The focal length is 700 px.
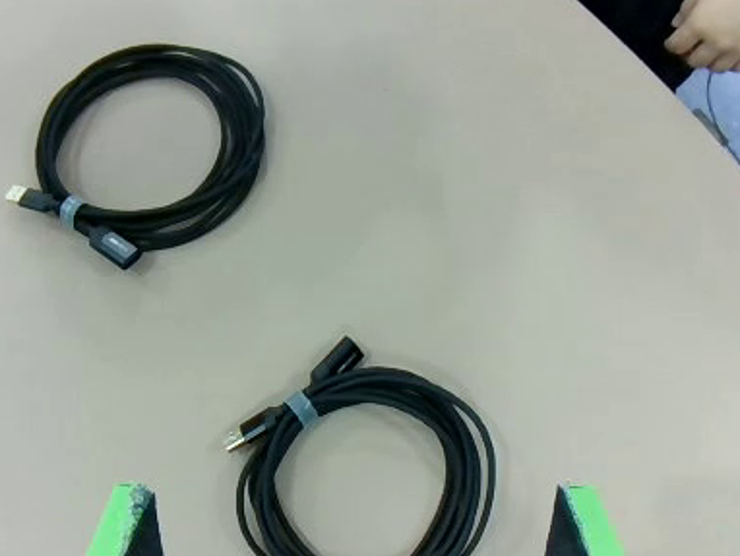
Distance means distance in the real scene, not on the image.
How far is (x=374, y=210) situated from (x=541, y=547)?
23.0 centimetres

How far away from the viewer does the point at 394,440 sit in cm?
39.7

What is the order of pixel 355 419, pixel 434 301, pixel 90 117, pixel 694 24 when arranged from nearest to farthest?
1. pixel 355 419
2. pixel 434 301
3. pixel 90 117
4. pixel 694 24

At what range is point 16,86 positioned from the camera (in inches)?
18.26

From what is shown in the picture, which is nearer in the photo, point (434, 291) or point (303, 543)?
point (303, 543)

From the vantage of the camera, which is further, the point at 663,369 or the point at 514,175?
the point at 514,175

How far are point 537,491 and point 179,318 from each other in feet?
0.78

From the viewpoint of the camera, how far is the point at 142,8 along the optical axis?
49.0 centimetres

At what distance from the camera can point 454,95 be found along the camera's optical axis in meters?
0.48

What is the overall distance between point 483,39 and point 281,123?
0.534 feet

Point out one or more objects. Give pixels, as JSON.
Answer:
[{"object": "ties", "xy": [297, 411]}]

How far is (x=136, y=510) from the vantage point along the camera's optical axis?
12.5 cm

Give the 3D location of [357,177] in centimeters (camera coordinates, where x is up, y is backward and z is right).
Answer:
(6.5, -45.0, -0.8)

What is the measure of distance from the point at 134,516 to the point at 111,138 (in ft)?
1.25

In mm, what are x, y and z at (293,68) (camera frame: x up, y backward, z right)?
(147, -477, -52)

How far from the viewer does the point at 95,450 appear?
0.38m

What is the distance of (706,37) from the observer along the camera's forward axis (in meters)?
0.52

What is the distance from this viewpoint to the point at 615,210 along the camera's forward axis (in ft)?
1.49
